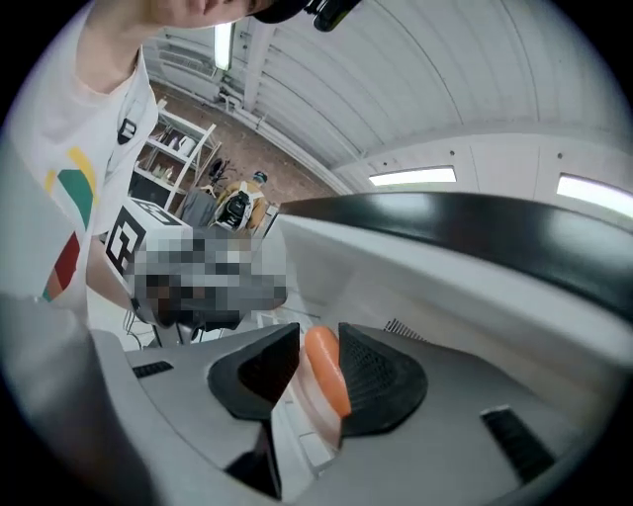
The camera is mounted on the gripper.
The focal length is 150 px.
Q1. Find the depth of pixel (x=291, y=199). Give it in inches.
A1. 112.4 inches.

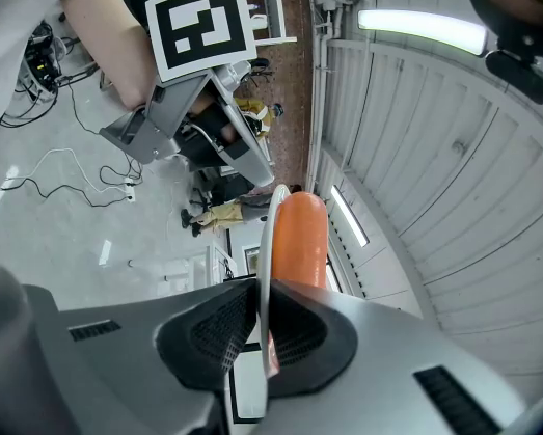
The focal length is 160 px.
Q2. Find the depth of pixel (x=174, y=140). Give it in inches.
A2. 5.1 inches.

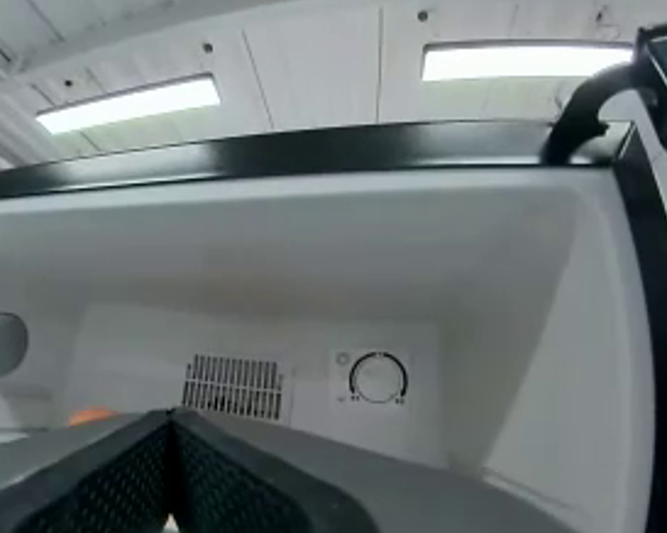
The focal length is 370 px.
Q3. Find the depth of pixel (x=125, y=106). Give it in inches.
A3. 65.2 inches.

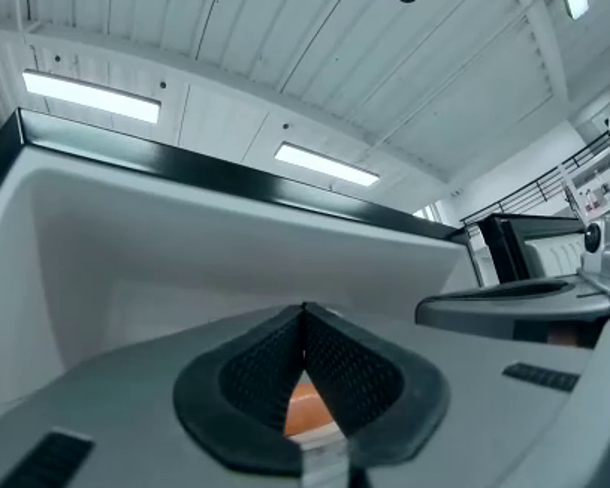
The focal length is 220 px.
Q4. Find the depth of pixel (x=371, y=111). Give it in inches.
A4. 74.5 inches.

